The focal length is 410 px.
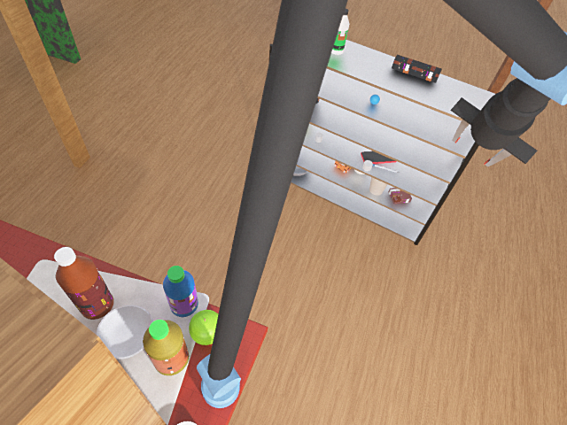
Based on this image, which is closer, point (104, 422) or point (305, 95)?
point (305, 95)

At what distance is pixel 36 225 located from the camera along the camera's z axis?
1.844 metres

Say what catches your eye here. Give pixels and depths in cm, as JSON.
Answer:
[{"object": "bowl", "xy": [124, 330], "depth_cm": 81.6}, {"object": "bottle", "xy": [180, 291], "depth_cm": 76.9}]

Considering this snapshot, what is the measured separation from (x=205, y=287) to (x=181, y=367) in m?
0.967

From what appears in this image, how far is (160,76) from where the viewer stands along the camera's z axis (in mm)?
2582

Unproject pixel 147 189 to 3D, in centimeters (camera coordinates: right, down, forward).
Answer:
(-67.4, -11.6, 202.1)

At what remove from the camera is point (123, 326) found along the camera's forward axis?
0.821 meters

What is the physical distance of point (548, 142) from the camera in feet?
8.122

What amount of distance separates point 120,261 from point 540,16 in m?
1.746

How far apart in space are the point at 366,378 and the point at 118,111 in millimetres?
1933

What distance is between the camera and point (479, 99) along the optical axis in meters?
1.473

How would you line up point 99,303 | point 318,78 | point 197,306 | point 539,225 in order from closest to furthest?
point 318,78 < point 99,303 < point 197,306 < point 539,225

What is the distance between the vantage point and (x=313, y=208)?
202.6 centimetres

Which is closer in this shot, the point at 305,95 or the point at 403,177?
the point at 305,95

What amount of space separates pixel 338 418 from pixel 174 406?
89.6 cm

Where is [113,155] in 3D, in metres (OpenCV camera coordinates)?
(-0.891, -0.300, 2.141)

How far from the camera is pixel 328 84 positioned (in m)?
1.696

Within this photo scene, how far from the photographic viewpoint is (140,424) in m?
0.590
